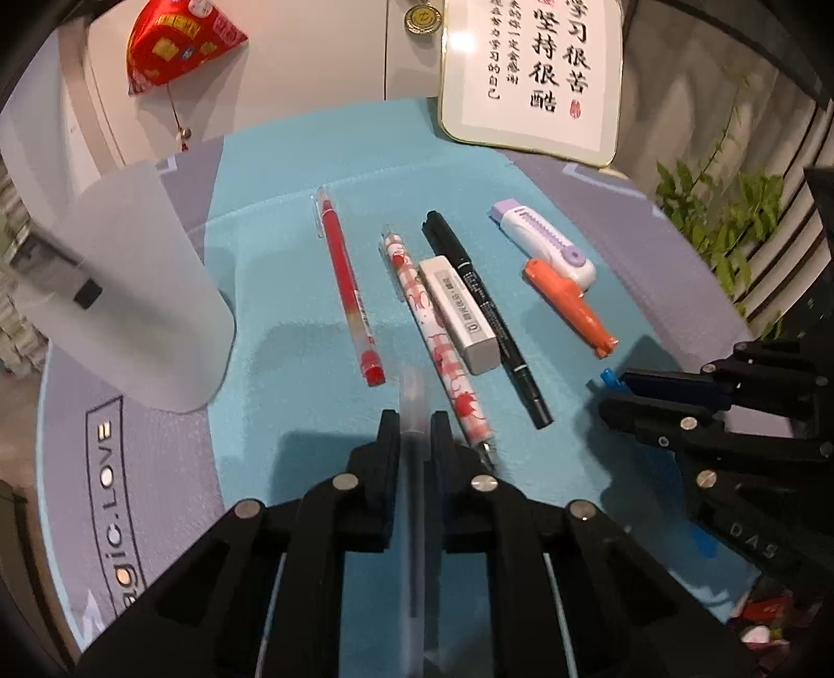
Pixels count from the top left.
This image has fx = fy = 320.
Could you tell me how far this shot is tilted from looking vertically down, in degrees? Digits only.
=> 30
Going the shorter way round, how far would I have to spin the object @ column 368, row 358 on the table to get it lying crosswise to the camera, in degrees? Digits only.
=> 70
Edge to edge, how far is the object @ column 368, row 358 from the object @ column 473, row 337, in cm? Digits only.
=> 3.2
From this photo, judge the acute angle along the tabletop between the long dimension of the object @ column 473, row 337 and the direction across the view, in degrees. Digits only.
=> 66
